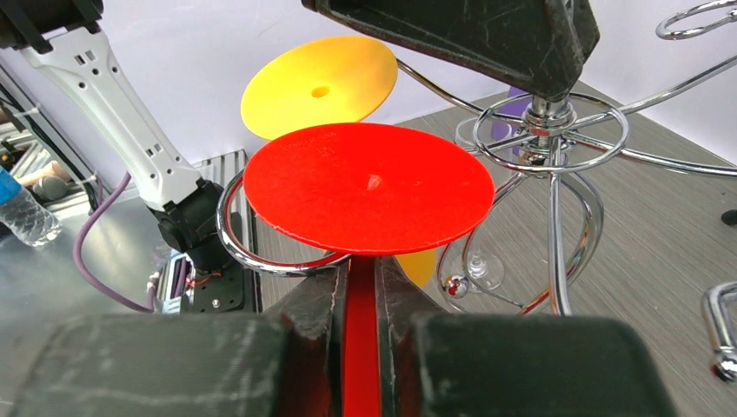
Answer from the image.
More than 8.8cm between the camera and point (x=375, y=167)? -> Yes.
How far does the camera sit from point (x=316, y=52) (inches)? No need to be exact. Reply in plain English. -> In this image, the depth of point (x=316, y=52) is roughly 7in.
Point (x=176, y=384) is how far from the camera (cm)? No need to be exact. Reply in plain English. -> From where the picture was taken, point (x=176, y=384) is about 3cm away.
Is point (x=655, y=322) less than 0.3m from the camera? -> No.
